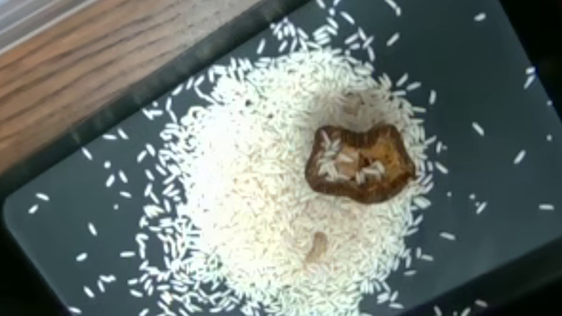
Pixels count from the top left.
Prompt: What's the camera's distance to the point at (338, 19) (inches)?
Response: 10.6 in

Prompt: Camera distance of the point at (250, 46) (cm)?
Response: 27.2 cm

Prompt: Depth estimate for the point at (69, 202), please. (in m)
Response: 0.293 m

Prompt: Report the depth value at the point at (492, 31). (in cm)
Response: 26.9 cm

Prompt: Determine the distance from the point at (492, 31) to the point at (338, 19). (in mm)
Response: 64 mm

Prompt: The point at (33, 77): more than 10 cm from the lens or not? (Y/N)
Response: Y

